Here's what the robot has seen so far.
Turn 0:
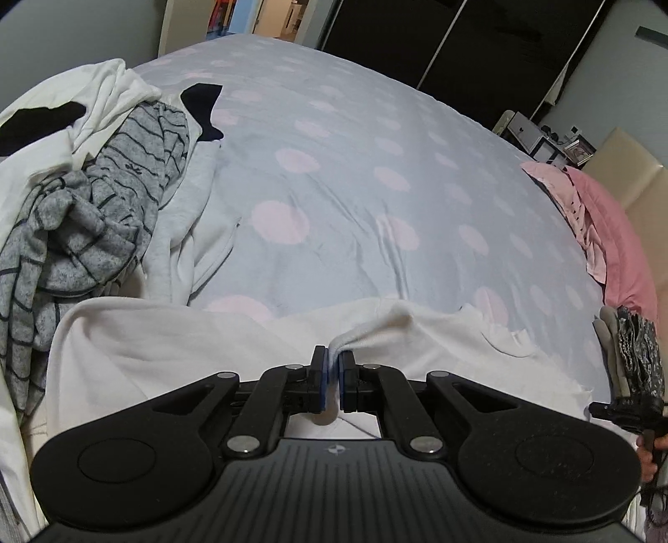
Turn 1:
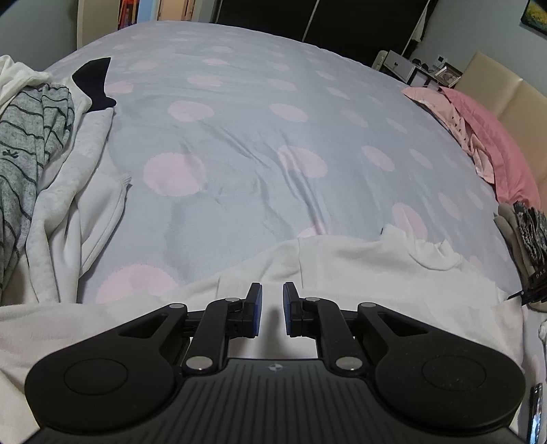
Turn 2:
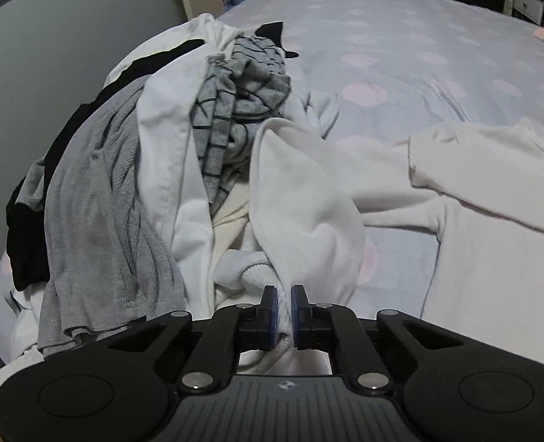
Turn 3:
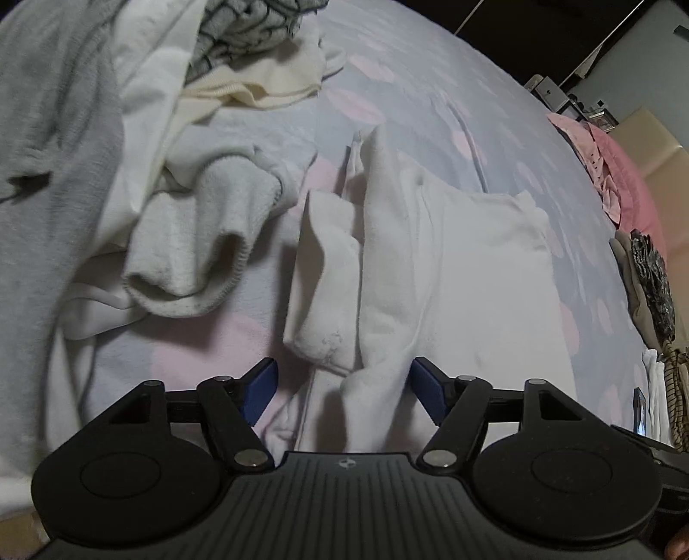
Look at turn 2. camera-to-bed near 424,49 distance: 564 millimetres
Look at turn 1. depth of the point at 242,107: 405 millimetres
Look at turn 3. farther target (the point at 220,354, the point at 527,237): the point at 527,237
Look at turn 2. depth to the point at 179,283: 216 millimetres
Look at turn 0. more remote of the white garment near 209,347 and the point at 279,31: the point at 279,31
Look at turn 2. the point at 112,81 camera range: 403 millimetres
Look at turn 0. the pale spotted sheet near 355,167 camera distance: 518 millimetres
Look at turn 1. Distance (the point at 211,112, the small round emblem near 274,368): 393 millimetres
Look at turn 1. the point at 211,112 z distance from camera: 368 millimetres
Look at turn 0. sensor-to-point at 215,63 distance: 678 millimetres
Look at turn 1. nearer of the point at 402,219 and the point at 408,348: the point at 408,348
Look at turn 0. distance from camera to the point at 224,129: 462 millimetres
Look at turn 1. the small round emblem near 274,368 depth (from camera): 59 millimetres
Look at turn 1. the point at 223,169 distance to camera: 292 millimetres
